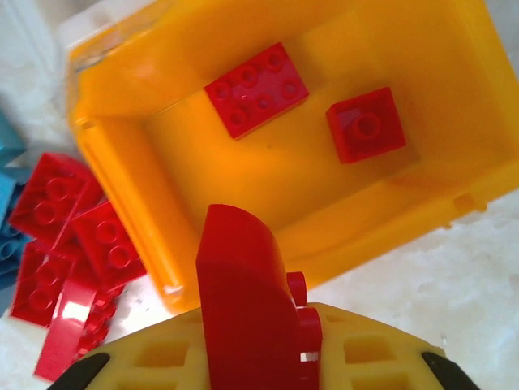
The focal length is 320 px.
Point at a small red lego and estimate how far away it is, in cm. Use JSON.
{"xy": [105, 241], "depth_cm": 18.3}
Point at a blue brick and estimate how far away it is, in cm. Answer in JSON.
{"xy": [11, 144], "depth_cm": 19.2}
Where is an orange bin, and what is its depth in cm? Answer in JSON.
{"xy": [160, 152], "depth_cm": 19.4}
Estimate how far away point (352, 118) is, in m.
0.169
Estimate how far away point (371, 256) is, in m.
0.120
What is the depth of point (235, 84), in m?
0.169
